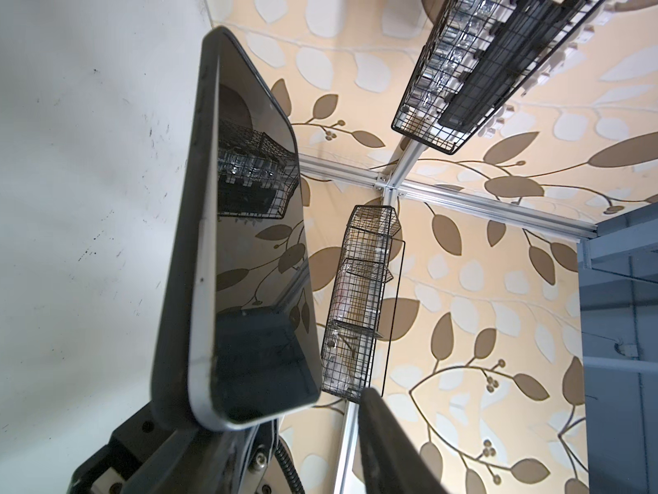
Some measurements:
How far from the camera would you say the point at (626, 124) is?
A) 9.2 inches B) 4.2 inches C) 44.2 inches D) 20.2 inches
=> D
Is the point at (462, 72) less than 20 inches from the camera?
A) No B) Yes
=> B
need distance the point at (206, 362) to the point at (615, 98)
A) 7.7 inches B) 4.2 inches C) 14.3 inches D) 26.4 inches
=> D
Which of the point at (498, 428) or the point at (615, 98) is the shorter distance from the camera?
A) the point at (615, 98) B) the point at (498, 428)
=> A
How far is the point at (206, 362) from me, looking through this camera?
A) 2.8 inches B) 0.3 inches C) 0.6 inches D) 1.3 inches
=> A
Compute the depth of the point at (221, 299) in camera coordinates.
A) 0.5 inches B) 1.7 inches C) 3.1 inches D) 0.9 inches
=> C
